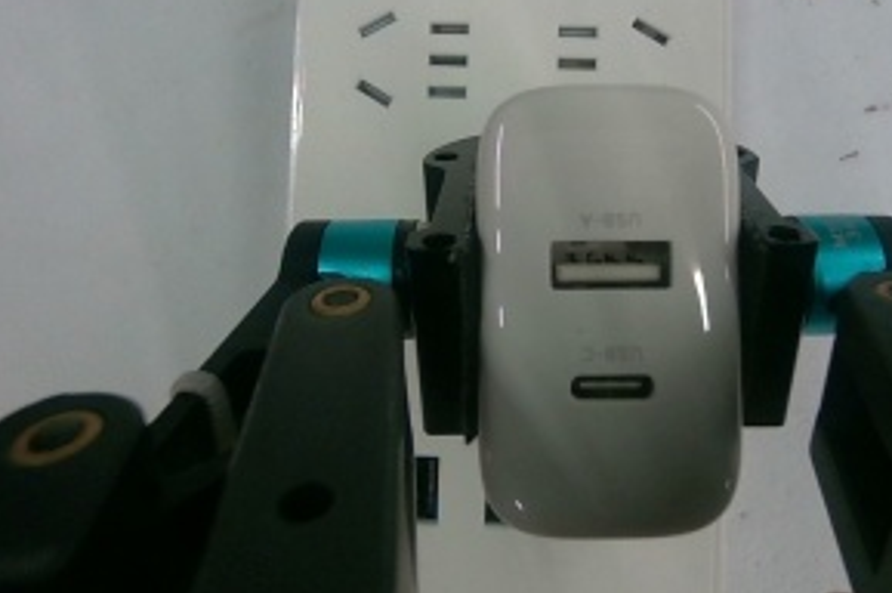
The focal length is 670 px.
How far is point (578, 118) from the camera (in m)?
0.09
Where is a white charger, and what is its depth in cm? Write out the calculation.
Location: (606, 322)
Opposite edges: (606, 87), (612, 535)
Size in pixels = √((612 - 606)² + (535 - 87)²) = 448 px
Physical size ≈ 5.7 cm
Distance = focal length × physical size / size in pixels = 670 × 5.7 / 448 = 8.5 cm
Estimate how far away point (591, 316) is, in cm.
8.4
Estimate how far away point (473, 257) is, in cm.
8.5
